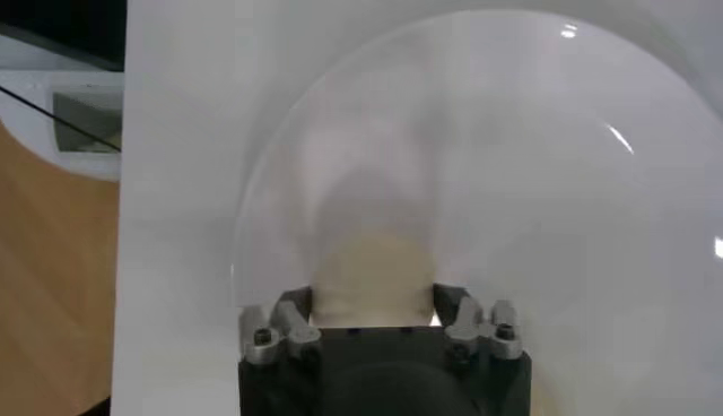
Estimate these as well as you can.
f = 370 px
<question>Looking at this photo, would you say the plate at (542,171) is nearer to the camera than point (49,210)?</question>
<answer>Yep.</answer>
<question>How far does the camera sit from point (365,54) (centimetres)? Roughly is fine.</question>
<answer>Looks like 22 centimetres.</answer>
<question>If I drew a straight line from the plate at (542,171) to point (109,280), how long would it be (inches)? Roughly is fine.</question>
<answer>Just about 46 inches.</answer>
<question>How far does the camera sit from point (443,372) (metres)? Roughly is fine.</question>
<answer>Roughly 0.13 metres from the viewpoint.</answer>
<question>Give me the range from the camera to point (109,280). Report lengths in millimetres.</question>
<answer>About 1036 millimetres from the camera.</answer>
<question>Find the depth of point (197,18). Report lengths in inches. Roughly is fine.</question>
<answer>Around 10 inches.</answer>
